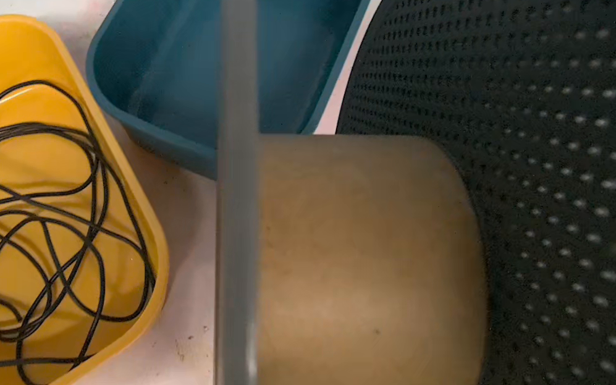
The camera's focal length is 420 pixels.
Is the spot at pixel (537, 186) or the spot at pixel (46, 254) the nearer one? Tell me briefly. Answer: the spot at pixel (537, 186)
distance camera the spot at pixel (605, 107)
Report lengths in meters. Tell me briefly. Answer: I'd say 0.081 m.
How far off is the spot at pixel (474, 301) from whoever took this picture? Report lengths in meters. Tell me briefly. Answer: Around 0.102 m.
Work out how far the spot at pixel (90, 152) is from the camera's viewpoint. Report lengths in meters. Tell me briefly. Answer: About 0.299 m.
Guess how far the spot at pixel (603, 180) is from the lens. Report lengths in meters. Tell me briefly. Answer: Looks like 0.081 m.
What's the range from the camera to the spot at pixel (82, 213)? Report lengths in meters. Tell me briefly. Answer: 0.284 m.
